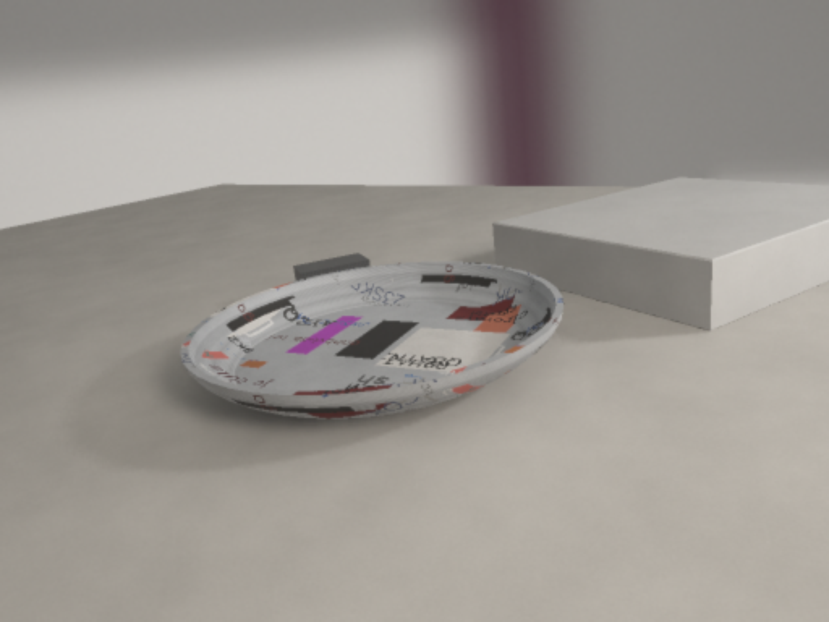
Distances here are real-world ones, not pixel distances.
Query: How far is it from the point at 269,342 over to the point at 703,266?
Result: approx. 19.1cm
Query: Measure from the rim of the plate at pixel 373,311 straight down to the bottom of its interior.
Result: approx. 1.6cm
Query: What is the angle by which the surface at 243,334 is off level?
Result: approx. 38 degrees
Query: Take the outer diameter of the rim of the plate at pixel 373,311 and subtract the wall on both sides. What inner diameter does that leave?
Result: approx. 15.2cm
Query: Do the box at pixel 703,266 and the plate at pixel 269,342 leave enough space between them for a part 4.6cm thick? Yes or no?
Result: no
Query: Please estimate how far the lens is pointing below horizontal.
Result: approx. 18 degrees
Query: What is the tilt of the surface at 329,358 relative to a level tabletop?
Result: approx. 0 degrees
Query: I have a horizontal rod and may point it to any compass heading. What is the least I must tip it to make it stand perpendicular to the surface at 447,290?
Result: approx. 53 degrees
